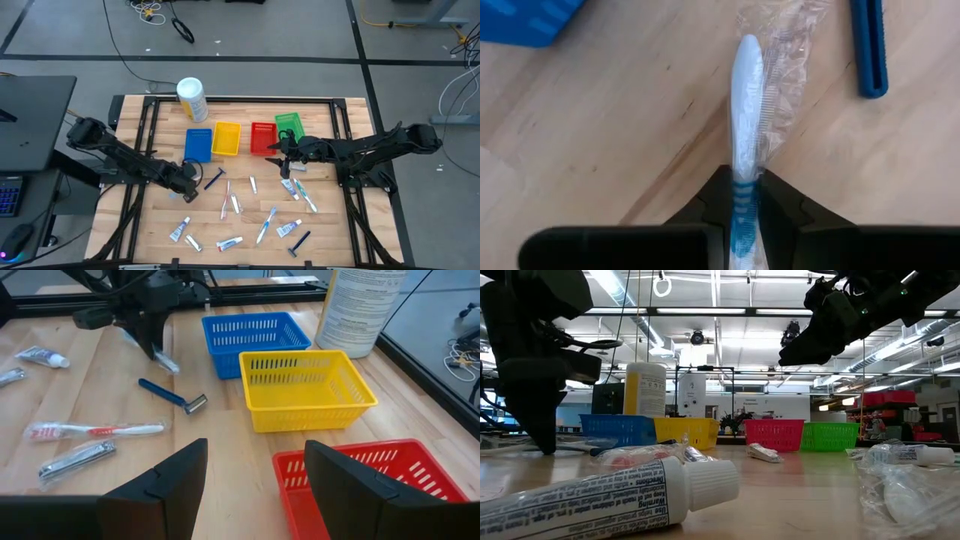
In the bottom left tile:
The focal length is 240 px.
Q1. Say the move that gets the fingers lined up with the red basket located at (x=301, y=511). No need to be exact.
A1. Right 2 inches, down 5 inches

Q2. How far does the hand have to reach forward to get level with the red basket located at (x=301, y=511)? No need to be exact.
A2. 4 inches

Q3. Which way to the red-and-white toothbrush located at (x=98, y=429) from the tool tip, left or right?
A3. Left

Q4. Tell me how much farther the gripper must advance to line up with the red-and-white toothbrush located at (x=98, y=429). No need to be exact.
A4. 7 inches

